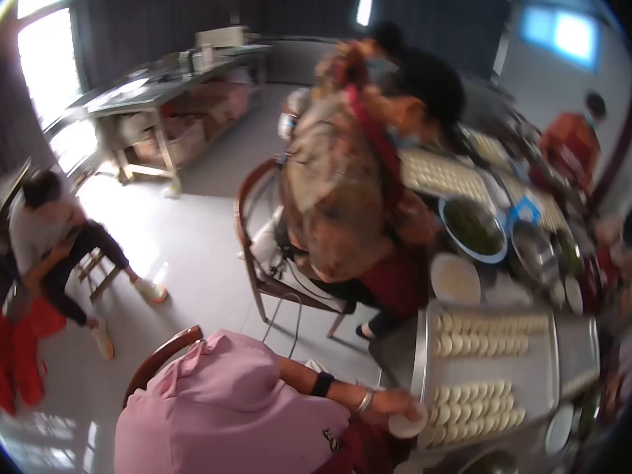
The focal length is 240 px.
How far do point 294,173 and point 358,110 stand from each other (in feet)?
0.631

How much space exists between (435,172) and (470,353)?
2.553ft

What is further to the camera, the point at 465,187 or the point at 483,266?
the point at 465,187

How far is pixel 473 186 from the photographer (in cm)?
95.7

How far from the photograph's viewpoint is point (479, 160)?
1.109m

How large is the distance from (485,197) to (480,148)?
55.0cm

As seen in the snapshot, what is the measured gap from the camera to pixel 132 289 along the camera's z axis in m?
1.067

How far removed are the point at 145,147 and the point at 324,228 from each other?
175.2 cm

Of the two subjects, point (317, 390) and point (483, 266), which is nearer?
point (317, 390)

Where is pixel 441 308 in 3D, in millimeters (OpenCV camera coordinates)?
(336, 192, 568)

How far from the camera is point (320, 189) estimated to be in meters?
0.459

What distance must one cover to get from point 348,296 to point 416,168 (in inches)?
24.43

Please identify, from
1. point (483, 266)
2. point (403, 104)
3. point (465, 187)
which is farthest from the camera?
point (465, 187)

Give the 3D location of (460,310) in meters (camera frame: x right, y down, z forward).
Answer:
(0.405, 0.207, 0.570)

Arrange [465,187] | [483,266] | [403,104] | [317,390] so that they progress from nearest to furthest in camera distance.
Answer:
[317,390]
[403,104]
[483,266]
[465,187]

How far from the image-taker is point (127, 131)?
1371 millimetres

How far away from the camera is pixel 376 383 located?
2.849ft

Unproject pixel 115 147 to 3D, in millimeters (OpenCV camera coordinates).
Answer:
(-1815, -801, 1523)

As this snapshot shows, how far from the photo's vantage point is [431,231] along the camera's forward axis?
2.195ft

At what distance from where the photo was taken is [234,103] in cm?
207.7

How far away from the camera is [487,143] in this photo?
4.313 feet

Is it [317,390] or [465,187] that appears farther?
[465,187]

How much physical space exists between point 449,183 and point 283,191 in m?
0.774
